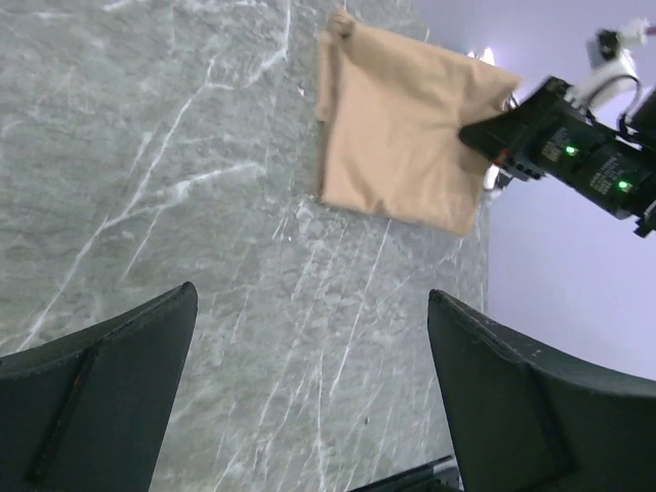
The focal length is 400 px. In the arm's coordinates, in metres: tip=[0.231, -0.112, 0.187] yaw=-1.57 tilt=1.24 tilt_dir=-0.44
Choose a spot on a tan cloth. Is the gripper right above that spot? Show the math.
Tan cloth: at (400, 94)
Where the gripper would land: (104, 298)
Error right in the image: about 0.281 m
Error up in the image: about 0.244 m
Image right, in the arm's axes = (cos(yaw), sin(yaw)) = (cos(-1.57), sin(-1.57)) = (0.001, -1.000)
Image up, in the arm's axes = (-sin(yaw), cos(yaw)) = (1.000, 0.001)
Move = error right * image right + error up * image up = 0.281 * (0.001, -1.000) + 0.244 * (1.000, 0.001) = (0.244, -0.281) m
New position = tip + move = (0.231, -0.112) + (0.244, -0.281) = (0.475, -0.393) m
Length of the move = sqrt(0.244^2 + (-0.281)^2) = 0.372 m
Lined up (within 0.02 m)? 0.372 >= 0.02, so no
